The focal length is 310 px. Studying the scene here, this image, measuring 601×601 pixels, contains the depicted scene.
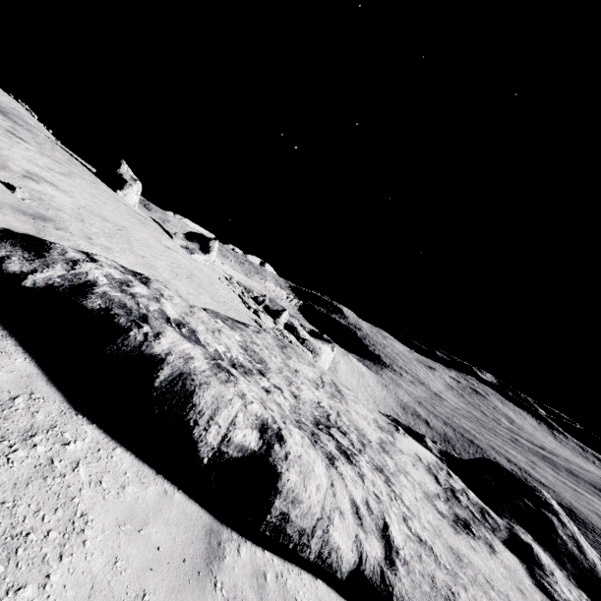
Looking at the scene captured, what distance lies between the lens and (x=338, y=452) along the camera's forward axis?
7.21 meters

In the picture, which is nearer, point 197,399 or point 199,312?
point 197,399

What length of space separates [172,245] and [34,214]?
13081 mm

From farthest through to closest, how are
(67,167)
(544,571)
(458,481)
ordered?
(67,167)
(458,481)
(544,571)

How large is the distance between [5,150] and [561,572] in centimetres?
2243

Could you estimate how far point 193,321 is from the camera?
7.18 metres

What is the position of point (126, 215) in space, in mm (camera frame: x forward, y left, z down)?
(16217, 8952, -4323)

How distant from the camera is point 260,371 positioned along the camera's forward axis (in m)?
8.68

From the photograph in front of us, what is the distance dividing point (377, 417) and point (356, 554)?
8651 millimetres

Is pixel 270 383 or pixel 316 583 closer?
pixel 316 583

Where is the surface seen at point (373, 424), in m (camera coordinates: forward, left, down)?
(11.84, -2.74, 4.69)

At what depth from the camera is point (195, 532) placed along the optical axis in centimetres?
366

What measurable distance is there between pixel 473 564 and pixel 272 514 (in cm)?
627

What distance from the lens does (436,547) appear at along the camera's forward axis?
6.60 metres

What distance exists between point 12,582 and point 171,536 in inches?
56.5

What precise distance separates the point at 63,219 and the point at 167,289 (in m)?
3.85

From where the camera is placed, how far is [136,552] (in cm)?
302

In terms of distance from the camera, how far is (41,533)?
2.62 metres

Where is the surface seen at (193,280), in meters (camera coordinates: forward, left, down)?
(15.47, 5.26, -0.94)

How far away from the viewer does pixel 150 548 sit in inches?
124

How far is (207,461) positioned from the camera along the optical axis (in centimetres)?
423

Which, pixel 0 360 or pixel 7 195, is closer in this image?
pixel 0 360

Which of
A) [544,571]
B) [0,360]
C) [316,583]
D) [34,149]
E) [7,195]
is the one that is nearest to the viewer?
[0,360]
